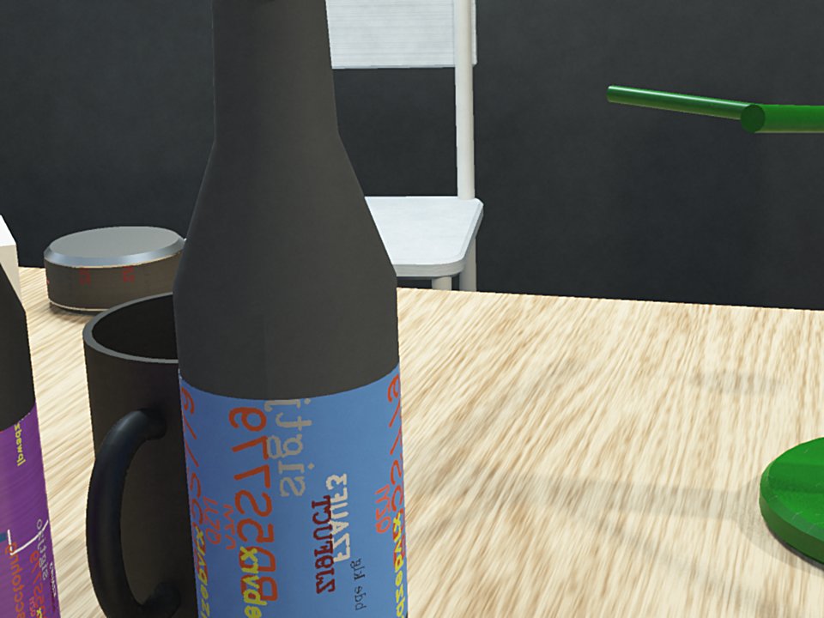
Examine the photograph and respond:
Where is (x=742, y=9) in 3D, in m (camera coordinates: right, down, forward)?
(0.677, -0.614, 2.920)

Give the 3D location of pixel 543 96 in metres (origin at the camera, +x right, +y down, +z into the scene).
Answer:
(0.280, -0.451, 3.025)

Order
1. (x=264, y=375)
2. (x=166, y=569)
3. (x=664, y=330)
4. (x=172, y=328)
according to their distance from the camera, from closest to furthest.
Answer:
(x=264, y=375), (x=166, y=569), (x=172, y=328), (x=664, y=330)

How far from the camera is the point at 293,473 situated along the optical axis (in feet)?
1.198

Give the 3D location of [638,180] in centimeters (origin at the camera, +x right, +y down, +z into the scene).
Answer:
(48.5, -27.5, 305.1)

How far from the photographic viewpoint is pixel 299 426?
1.187 ft

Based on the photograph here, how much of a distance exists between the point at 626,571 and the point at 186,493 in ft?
0.551

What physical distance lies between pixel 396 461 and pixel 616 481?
0.721 ft

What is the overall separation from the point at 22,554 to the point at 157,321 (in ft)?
0.495

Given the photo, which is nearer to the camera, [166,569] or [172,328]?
[166,569]

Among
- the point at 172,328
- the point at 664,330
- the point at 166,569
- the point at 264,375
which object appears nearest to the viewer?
the point at 264,375

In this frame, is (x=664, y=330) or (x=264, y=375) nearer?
(x=264, y=375)

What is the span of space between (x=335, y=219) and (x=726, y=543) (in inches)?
9.60

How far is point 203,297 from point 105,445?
75 millimetres

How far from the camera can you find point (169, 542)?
17.44 inches

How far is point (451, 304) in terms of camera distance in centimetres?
83.6

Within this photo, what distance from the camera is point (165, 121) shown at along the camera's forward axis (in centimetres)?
315.0

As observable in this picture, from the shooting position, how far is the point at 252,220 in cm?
35.4

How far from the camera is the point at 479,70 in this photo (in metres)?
3.027

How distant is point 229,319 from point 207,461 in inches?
1.65

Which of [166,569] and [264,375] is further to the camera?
[166,569]

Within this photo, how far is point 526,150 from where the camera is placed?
10.051 ft

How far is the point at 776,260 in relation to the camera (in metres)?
3.062
